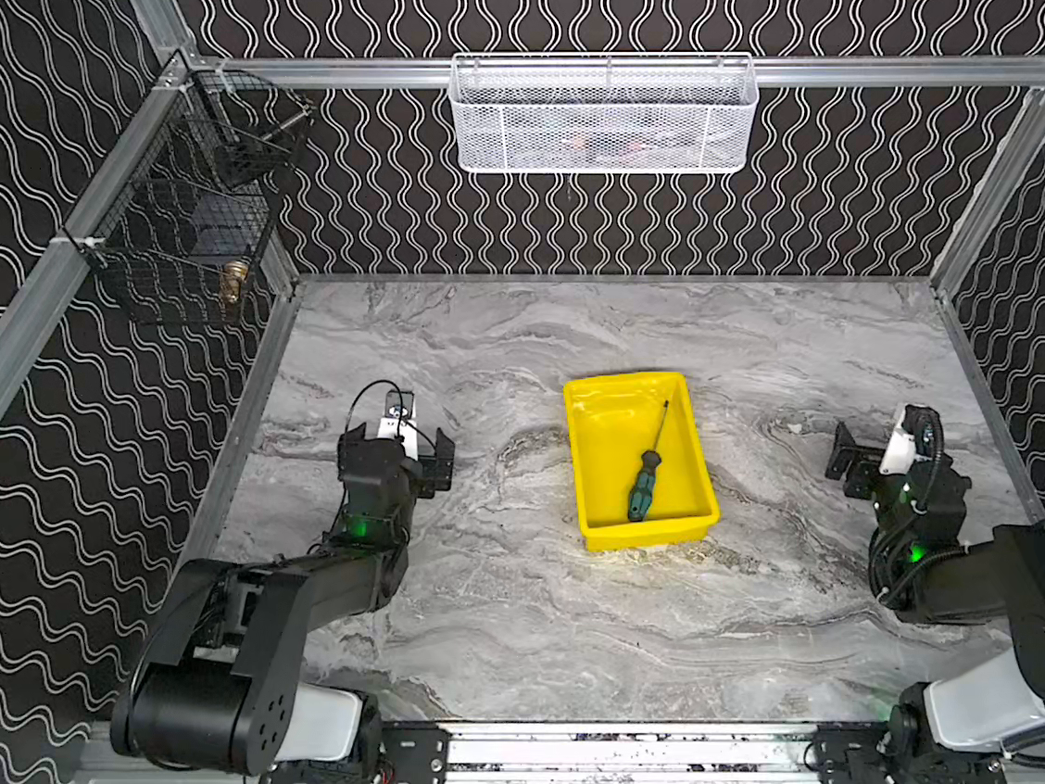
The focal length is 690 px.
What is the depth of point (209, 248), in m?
0.86
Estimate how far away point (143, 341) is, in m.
0.87
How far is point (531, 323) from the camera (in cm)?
116.2
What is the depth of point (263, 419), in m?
1.05
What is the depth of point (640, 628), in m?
0.86
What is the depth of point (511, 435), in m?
1.03
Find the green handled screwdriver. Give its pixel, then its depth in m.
(641, 499), 0.927 m
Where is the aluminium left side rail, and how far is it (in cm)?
(23, 367), 63.8 cm
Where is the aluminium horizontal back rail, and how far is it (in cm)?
(202, 72), 92.7 cm
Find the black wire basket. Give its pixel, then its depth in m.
(192, 216), 0.930 m
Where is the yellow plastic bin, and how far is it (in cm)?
(613, 423), 104.1 cm
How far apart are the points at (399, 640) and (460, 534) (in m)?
0.15
